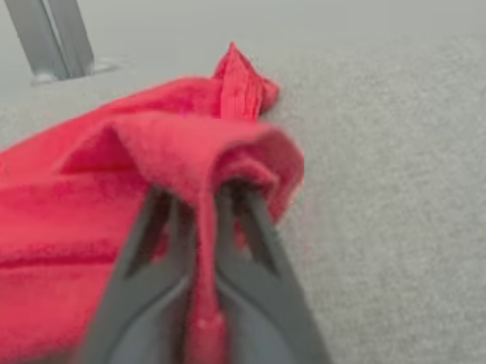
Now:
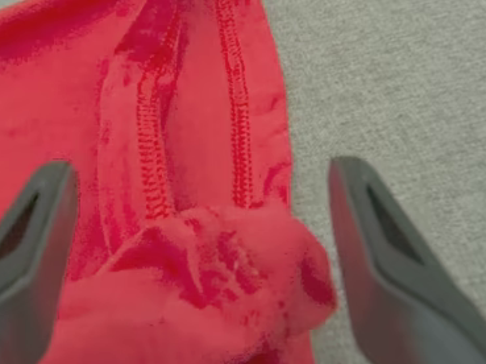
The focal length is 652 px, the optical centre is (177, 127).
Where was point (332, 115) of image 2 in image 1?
[376, 199]
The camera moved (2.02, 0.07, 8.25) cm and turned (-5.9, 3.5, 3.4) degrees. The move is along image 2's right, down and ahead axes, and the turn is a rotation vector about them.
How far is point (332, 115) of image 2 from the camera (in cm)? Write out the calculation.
In image 1: (376, 199)
Lens distortion: small
Without the rotation = (376, 199) rotated by (5.9, -3.5, -3.4) degrees = (334, 120)
Shift in y = 120 - 115 = 5 px, too small to triangulate
Depth by eye ≈ 18.8 cm
